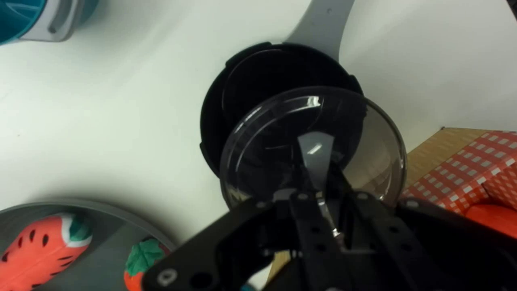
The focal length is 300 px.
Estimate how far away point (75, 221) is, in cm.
27.1
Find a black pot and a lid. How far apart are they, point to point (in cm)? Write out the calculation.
Black pot: pixel (254, 76), depth: about 19.3 cm
Lid: pixel (258, 158), depth: about 18.0 cm
Offset in the image plane: about 5.2 cm
Depth offset = 19.3 - 18.0 = 1.3 cm
Straight-line distance = sqrt(offset in the image plane^2 + depth offset^2) = sqrt(5.2^2 + 1.3^2) = 5.4 cm
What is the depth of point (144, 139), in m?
0.290
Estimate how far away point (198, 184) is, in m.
0.312
